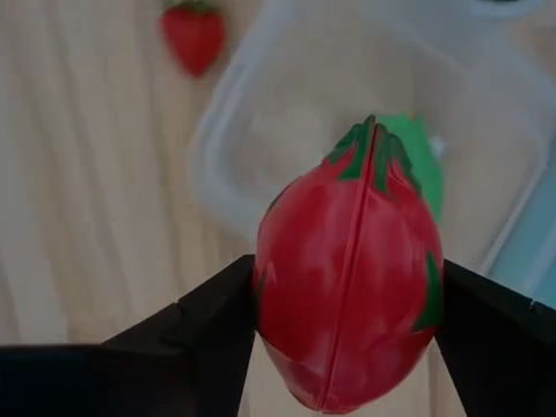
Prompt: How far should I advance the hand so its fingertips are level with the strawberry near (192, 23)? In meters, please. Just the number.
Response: 0.101

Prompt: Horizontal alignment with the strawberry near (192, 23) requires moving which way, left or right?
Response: left

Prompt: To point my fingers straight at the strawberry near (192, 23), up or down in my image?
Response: up

